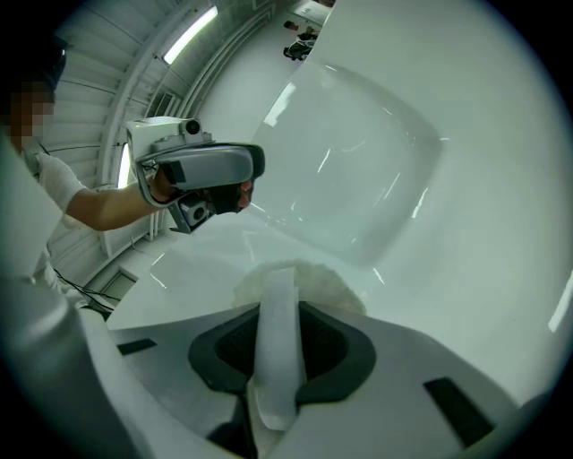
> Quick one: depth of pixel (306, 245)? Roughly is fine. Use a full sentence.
The distance between the lens and pixel (306, 245) is 15 in.
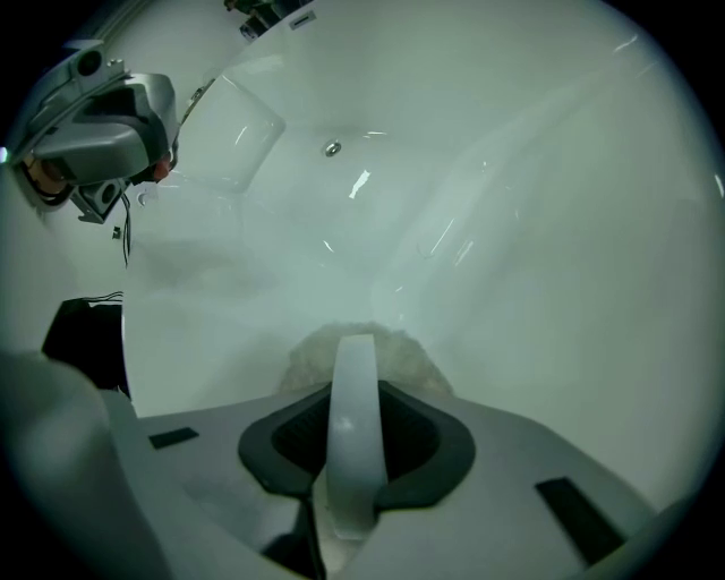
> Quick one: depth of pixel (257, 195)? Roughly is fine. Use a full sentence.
The distance between the lens and pixel (257, 195) is 30 in.
